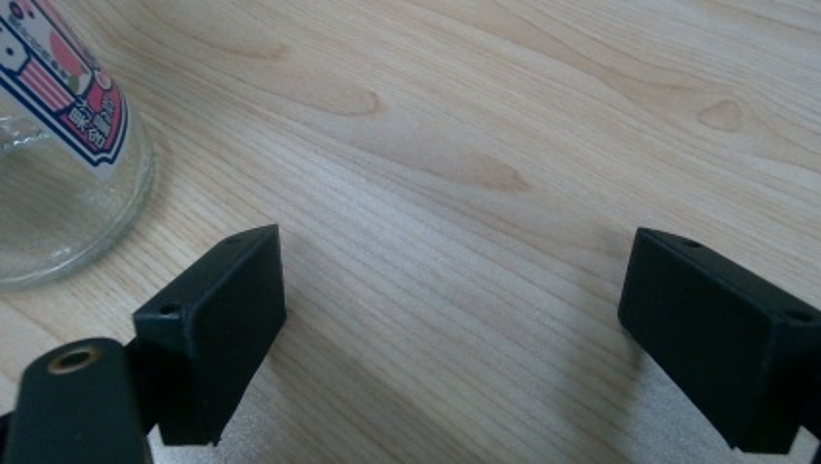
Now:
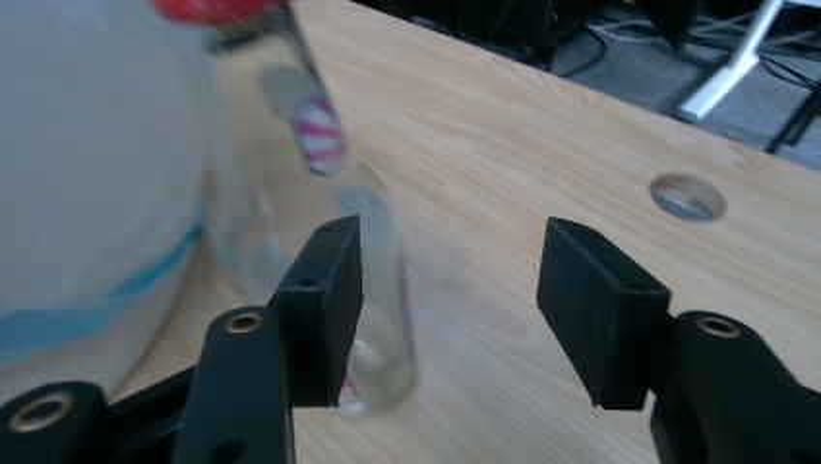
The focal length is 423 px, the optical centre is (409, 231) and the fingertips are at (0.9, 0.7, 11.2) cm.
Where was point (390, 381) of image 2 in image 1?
[100, 217]
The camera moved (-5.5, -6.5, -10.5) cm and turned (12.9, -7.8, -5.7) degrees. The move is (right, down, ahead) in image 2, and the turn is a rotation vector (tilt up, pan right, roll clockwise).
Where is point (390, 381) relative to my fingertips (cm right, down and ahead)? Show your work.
Match in image 1: (100, 217)
Lens distortion: small
Without the rotation = (100, 217) rotated by (-12.9, 7.8, 5.7) degrees = (176, 284)
Parallax in x = 176 − 390 = -214 px
Pixels from centre = 176 − 409 = -233 px
Depth = (focal length × move right − pixels from centre × move ahead) / parallax = (423 × (-5.5) − (-233) × (-10.5)) / (-214) = (-2326.5 − 2446.5) / (-214) = -4773 / (-214) = 22.3 cm
Right of the camera = (x − centre x) × depth / focal length = (390 − 409) × 22.3 / 423 = -1.0 cm
Down from the camera = (y − centre y) × depth / focal length = (381 − 231) × 22.3 / 423 = 7.9 cm
Offset = (right, down, depth) − fingertips = (-1.0, 7.9, 22.3) − (0.9, 0.7, 11.2) = (-1.9, 7.2, 11.1) cm
If I closed now, would that point be between the fingertips? no
